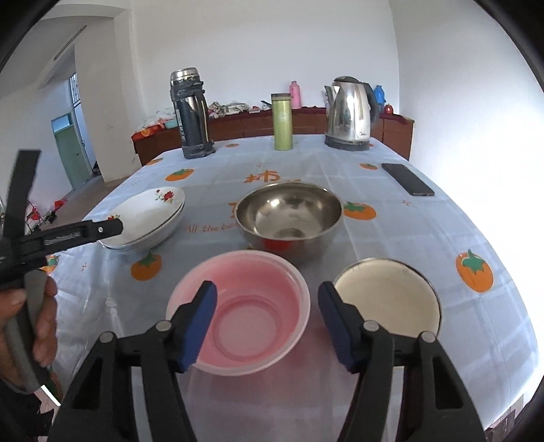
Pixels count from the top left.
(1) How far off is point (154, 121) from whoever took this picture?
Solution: ~220.4 cm.
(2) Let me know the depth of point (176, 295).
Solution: ~16.6 cm.
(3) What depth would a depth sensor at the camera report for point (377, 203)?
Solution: ~33.4 cm.
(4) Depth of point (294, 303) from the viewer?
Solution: ~16.3 cm.
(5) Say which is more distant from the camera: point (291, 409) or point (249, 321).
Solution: Point (249, 321).
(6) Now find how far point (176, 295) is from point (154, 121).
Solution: ~291.7 cm.
